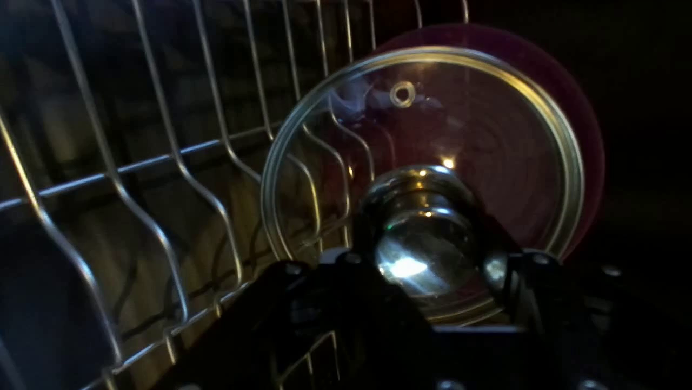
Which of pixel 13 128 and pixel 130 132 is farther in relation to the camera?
pixel 130 132

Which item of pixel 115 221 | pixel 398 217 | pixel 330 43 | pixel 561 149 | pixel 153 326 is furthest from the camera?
pixel 330 43

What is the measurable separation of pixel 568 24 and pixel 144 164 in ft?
0.994

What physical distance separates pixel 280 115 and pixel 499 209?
0.512 feet

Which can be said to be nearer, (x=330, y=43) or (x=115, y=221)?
(x=115, y=221)

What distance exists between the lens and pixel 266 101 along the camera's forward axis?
0.851 ft

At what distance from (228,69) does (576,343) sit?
22.1cm

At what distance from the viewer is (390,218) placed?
154mm

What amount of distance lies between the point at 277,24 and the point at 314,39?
0.033 metres

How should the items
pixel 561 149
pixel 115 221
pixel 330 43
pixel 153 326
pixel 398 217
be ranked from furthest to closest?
1. pixel 330 43
2. pixel 153 326
3. pixel 115 221
4. pixel 561 149
5. pixel 398 217

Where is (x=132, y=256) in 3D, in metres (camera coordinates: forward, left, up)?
(0.205, 0.112, -0.031)

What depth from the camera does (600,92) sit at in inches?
11.54

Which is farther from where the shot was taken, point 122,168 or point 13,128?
point 122,168

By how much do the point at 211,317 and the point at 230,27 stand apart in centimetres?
17.2

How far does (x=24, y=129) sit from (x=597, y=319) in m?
0.220

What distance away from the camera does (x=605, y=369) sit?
7.3 centimetres

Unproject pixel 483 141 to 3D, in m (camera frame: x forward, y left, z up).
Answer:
(0.179, -0.061, 0.025)

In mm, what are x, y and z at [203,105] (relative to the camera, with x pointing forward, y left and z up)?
(226, 83, 52)

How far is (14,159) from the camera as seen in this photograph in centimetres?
15.4

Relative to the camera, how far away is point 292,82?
27.4 cm

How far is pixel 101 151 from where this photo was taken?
0.187 meters

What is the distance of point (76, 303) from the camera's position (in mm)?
186

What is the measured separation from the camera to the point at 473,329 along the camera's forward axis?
0.317 ft
